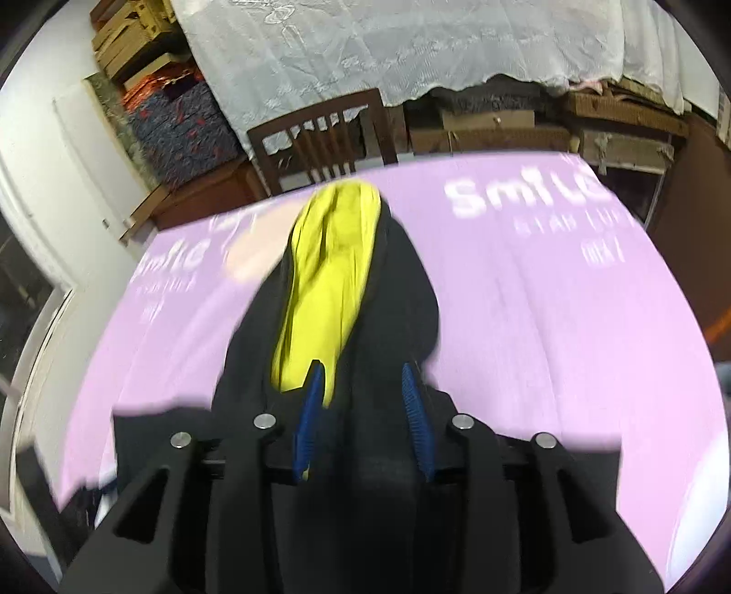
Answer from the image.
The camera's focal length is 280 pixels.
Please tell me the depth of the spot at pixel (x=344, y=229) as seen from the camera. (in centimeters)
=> ~27.3cm
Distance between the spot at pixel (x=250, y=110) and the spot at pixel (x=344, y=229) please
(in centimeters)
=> ~77.9cm
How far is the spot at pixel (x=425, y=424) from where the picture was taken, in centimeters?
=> ~7.8cm
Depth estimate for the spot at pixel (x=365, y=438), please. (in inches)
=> ~6.4in
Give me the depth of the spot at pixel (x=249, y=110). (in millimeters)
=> ~708mm
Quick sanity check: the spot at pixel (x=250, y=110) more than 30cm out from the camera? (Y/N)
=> Y
